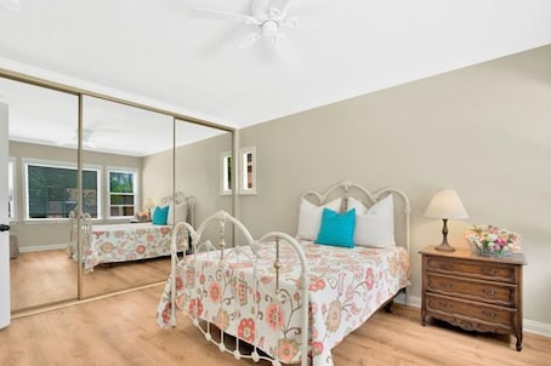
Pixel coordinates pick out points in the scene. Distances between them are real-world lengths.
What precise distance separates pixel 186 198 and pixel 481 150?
3.55 meters

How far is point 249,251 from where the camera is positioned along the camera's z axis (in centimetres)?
274

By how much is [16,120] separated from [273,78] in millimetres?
2848

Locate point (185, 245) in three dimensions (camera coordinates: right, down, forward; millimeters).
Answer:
(-766, 526, 2262)

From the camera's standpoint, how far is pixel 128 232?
375 centimetres

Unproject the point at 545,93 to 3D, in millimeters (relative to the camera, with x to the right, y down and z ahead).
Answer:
(2245, -734, 2647)

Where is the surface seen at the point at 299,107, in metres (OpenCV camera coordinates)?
(0.31, -1.07, 4.19)

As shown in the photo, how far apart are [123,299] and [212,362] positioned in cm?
175

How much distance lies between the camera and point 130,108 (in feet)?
11.6

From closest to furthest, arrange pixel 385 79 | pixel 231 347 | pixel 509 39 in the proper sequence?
pixel 231 347, pixel 509 39, pixel 385 79

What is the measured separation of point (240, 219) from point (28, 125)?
3.12 metres

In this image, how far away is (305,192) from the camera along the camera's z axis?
405cm

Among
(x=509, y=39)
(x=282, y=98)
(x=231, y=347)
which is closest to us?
(x=231, y=347)

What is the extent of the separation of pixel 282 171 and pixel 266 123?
2.88ft

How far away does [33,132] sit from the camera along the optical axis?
2883 millimetres

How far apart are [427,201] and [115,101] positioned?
12.3 feet

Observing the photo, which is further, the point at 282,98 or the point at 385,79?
the point at 282,98

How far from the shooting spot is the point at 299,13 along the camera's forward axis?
2.20 m

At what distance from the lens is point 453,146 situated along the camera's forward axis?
119 inches

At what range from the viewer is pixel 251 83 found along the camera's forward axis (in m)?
3.44

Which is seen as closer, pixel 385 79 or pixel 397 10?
pixel 397 10

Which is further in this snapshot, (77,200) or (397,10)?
(77,200)

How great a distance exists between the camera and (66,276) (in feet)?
10.6
